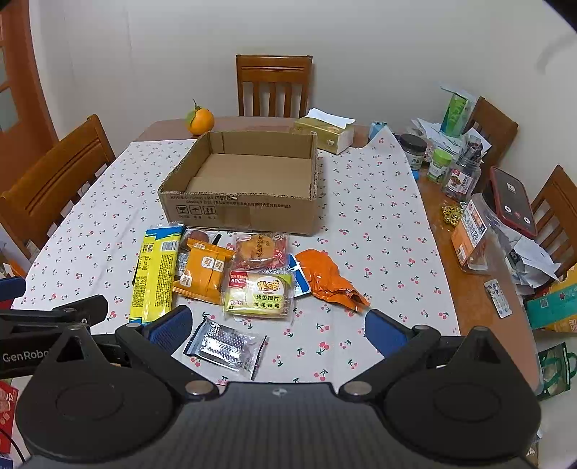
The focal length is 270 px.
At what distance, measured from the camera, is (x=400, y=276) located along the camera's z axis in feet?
1.27

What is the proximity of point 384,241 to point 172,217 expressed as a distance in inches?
14.33

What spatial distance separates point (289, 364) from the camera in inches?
11.76

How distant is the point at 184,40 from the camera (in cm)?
105.3

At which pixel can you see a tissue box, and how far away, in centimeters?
(324, 131), 60.0 centimeters

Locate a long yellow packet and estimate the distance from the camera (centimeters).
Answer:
(155,272), 35.3 centimeters

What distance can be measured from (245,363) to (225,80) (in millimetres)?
1433

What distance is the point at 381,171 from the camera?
0.58 meters

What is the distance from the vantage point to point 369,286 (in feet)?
1.23

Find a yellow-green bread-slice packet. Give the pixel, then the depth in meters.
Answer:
(258, 294), 0.338 meters

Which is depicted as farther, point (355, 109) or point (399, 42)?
point (355, 109)

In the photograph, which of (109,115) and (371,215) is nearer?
(371,215)

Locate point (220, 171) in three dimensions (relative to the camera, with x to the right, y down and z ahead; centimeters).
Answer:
(-12.5, -16.0, 54.4)

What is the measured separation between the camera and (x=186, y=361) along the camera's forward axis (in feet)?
0.97

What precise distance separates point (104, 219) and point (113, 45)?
142.0cm

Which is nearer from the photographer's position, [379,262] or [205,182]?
[379,262]

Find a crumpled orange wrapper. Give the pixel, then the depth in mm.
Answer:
(330,276), 365 mm

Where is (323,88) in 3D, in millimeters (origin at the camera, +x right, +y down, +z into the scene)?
(236, -843, 1238)

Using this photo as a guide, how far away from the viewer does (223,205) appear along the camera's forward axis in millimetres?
402

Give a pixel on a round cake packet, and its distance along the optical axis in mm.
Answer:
(260, 248), 388 mm

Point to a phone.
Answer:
(510,201)

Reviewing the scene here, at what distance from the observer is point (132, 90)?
1265 mm

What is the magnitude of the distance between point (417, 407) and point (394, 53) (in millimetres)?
1526
